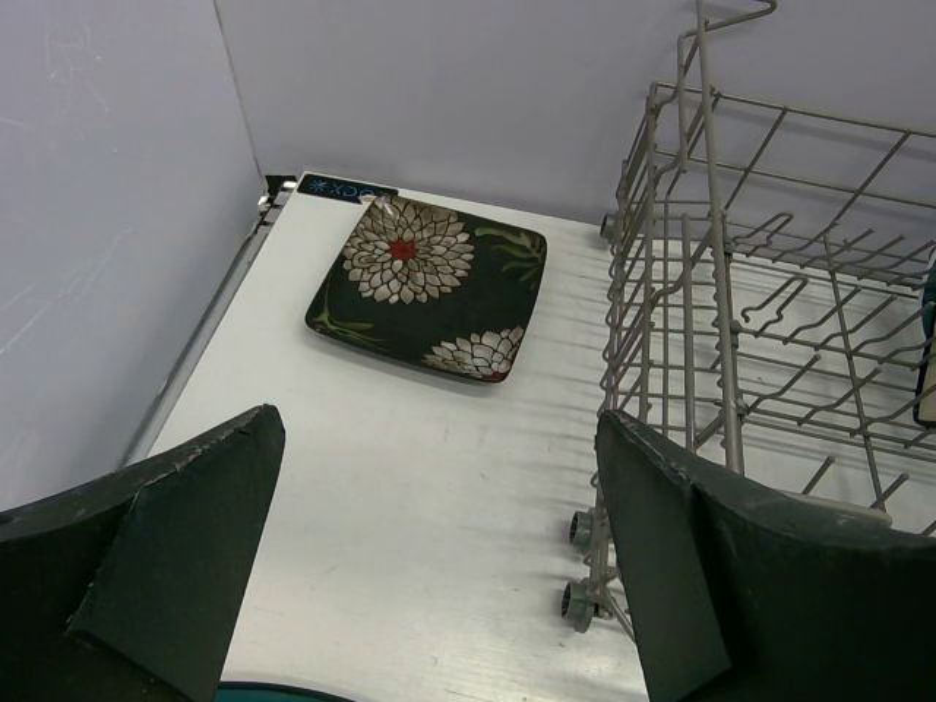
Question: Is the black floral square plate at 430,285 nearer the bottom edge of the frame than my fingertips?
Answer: No.

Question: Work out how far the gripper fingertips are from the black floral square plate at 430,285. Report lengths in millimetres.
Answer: The gap from the gripper tips to the black floral square plate at 430,285 is around 420 millimeters.

